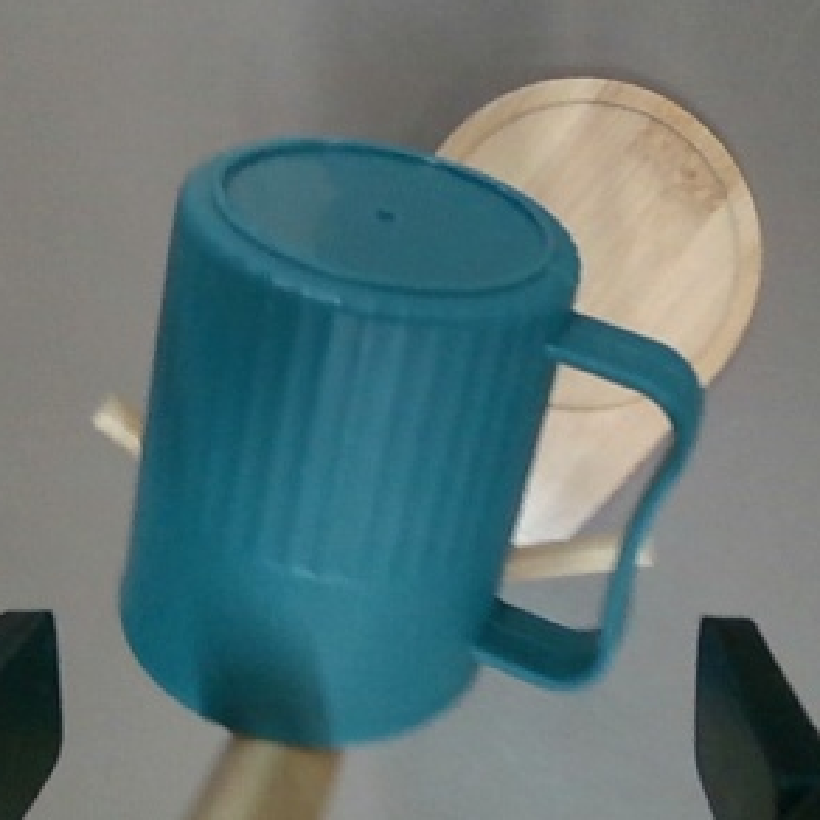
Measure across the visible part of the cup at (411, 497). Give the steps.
Physical size ≈ 11.4 cm
Edges: (378, 740), (458, 167)
Size in pixels = √((458 − 378)² + (740 − 167)²) = 579 px
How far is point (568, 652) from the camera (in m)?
0.22
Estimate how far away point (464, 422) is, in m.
0.19
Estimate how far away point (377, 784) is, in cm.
45.7
